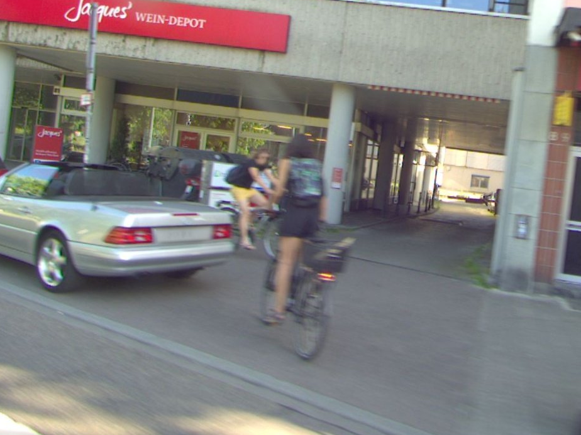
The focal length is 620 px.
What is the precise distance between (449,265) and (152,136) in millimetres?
15091

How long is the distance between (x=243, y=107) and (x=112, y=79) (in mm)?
4539

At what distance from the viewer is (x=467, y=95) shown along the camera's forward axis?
1442cm

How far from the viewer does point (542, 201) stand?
8692 mm

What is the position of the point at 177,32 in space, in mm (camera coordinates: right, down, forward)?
(-2748, -4486, 16225)

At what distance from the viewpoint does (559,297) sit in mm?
8658

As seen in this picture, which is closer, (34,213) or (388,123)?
(34,213)

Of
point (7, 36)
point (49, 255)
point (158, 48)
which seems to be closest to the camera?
point (49, 255)

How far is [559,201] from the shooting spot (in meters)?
8.60

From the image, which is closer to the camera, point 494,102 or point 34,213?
point 34,213

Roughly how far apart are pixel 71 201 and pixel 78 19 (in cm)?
1125

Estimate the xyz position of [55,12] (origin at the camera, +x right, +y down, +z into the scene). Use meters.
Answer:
(-5.88, -5.09, 17.10)

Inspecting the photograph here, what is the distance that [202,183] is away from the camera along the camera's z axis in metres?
13.1

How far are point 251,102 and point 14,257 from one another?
15301mm

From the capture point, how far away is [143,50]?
16.7m

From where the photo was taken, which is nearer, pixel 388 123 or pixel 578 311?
pixel 578 311

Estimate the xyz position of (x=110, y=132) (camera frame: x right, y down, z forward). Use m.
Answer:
(-6.22, -2.95, 23.70)

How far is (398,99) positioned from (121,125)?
10577 millimetres

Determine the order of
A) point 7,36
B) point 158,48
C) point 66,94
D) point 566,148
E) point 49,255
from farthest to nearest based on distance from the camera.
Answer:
1. point 66,94
2. point 7,36
3. point 158,48
4. point 566,148
5. point 49,255

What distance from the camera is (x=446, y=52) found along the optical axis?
47.7ft

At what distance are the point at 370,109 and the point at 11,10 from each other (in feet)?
33.5

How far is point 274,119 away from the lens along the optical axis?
72.2 feet

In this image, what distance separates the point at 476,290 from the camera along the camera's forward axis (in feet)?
28.8
